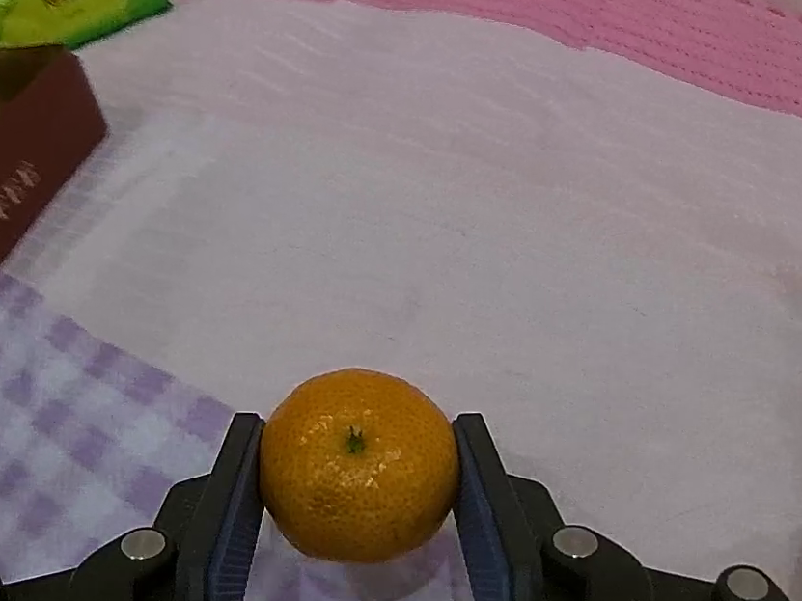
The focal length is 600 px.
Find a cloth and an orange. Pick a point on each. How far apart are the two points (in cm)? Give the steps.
Cloth: at (744, 283), depth ≈ 17.6 cm
Orange: at (358, 457), depth ≈ 9.8 cm
Offset across the image ≈ 13.8 cm
Depth offset = 17.6 - 9.8 = 7.8 cm
Total distance = √(offset across the image² + depth offset²) = √(13.8² + 7.8²) = 15.9 cm
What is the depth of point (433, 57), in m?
0.285
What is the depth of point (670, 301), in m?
0.177
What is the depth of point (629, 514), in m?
0.136
